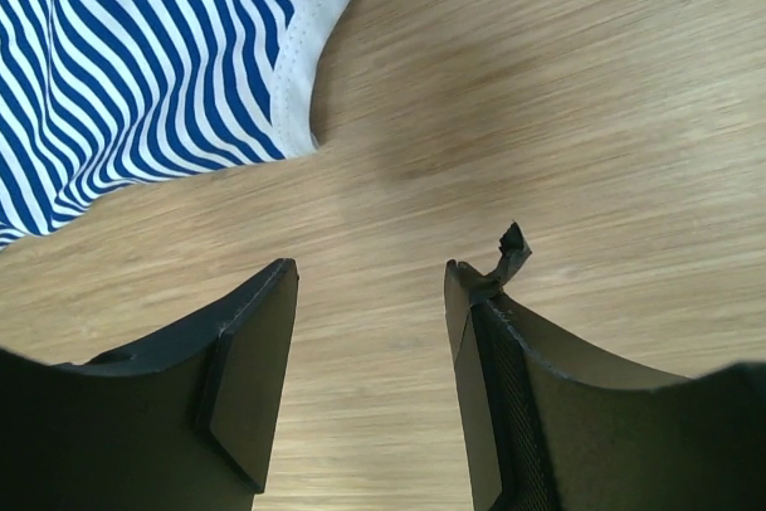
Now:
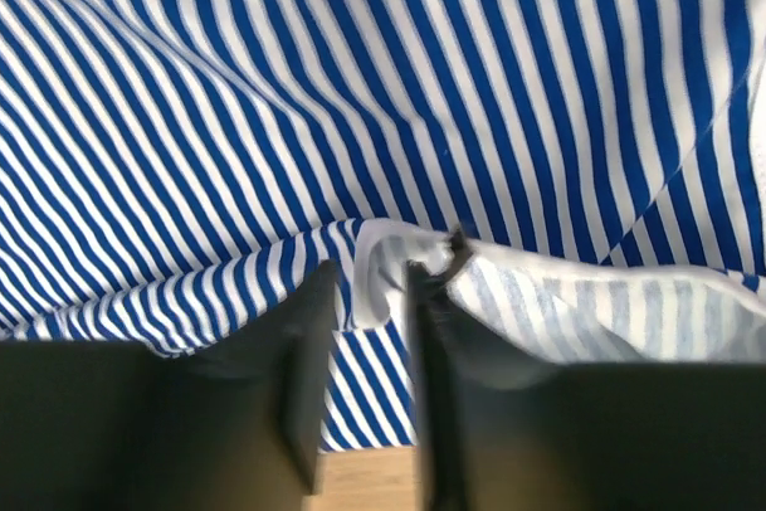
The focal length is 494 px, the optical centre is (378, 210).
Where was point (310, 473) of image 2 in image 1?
on the gripper
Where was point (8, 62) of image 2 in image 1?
out of view
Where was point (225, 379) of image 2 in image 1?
on the gripper
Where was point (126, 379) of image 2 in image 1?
on the gripper
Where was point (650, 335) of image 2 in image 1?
out of view
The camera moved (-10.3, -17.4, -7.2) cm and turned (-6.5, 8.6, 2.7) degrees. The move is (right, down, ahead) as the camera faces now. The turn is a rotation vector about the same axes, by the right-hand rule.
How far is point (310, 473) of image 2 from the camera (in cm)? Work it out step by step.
In image 1: it moves with the camera, so can't triangulate
Depth by eye ≈ 9.5 cm
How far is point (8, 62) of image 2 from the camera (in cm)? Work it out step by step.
In image 1: out of view, so can't triangulate
Depth by eye ≈ 17.0 cm
